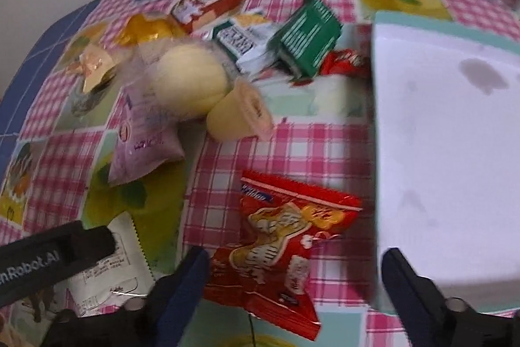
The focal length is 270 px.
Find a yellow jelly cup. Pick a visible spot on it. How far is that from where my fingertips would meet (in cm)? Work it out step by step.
Where the fingertips would meet: at (295, 249), depth ≈ 12.9 cm
Yellow jelly cup: at (240, 113), depth ≈ 16.6 cm
Forward = object depth - fingertip depth = 16.6 - 12.9 = 3.7 cm
Right of the fingertips ≈ -3.4 cm
Down from the fingertips ≈ -7.6 cm
Straight-line distance = √(forward² + right² + down²) = √(3.7² + (-3.4)² + (-7.6)²) = 9.1 cm
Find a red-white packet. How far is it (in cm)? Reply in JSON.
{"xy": [207, 3], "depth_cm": 24.3}
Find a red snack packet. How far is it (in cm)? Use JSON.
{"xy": [284, 249], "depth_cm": 11.5}
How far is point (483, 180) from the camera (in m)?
0.160
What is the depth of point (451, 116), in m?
0.182
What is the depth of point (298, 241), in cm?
11.6
